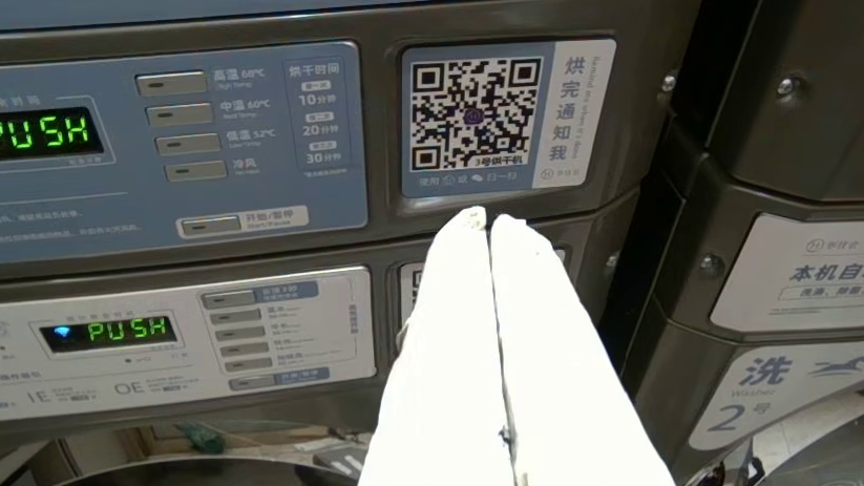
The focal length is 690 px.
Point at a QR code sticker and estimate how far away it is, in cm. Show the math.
Pixel: (472, 94)
Edges: (412, 115), (536, 112)
Size in pixels = sqrt((536 - 412)^2 + (115 - 112)^2) = 124 px
Physical size: about 6.2 cm
Depth = focal length * physical size / size in pixels = 690 * 6.2 / 124 = 34.5 cm
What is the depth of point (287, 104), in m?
0.305
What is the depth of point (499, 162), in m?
0.360
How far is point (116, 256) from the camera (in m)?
0.354
